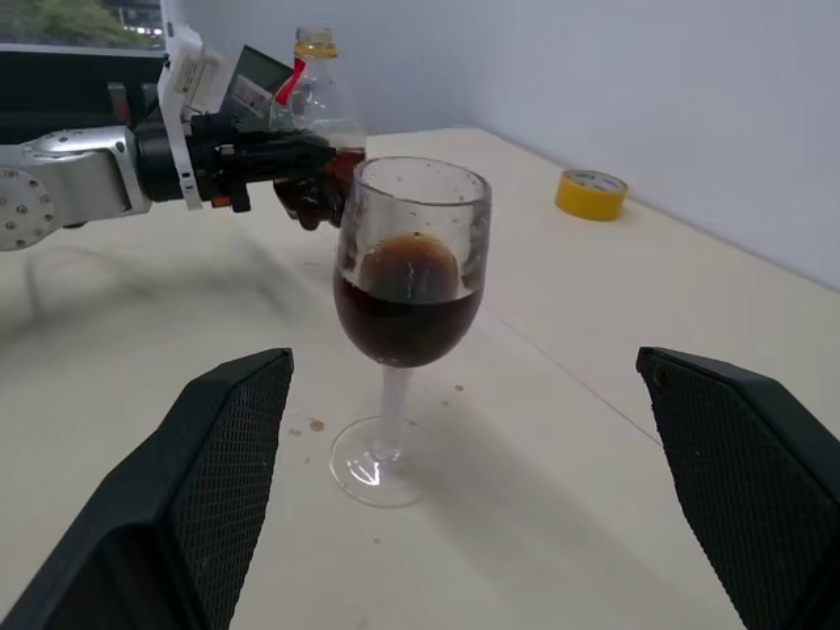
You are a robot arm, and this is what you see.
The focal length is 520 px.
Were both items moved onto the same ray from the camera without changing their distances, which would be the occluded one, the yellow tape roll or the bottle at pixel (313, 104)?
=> the yellow tape roll
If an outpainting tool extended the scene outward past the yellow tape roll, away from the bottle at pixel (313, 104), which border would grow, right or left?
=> right
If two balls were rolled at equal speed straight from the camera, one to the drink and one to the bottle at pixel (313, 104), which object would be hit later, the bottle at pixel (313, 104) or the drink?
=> the bottle
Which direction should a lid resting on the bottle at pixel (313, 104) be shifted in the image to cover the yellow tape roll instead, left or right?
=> right
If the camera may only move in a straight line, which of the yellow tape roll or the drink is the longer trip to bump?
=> the yellow tape roll
